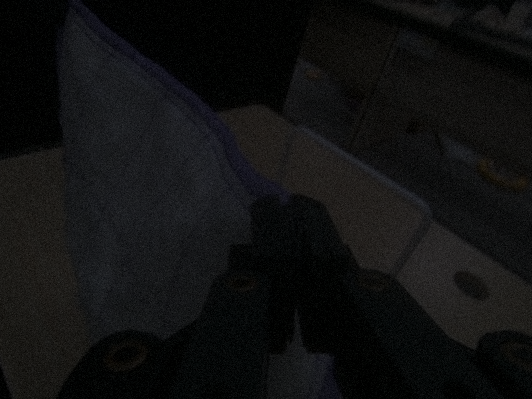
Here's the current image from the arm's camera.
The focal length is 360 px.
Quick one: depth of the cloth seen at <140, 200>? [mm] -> 174
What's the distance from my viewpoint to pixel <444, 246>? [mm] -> 568
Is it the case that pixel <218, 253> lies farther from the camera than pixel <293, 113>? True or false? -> False
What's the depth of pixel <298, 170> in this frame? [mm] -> 647
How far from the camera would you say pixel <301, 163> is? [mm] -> 668
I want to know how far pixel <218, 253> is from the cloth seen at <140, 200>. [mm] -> 57
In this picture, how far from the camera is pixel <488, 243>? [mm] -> 1655
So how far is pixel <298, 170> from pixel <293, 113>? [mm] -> 1706
